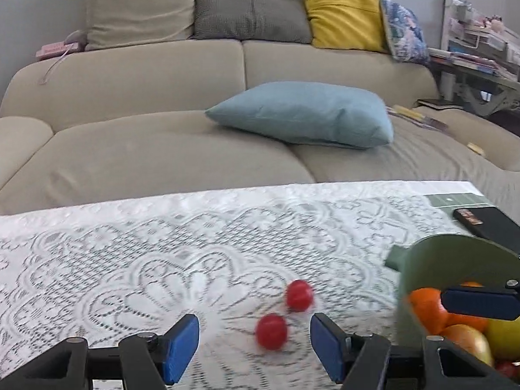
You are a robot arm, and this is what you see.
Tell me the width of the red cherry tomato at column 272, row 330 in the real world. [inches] About 1.1 inches across.
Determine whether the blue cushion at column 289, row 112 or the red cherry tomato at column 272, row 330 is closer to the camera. It looks like the red cherry tomato is nearer.
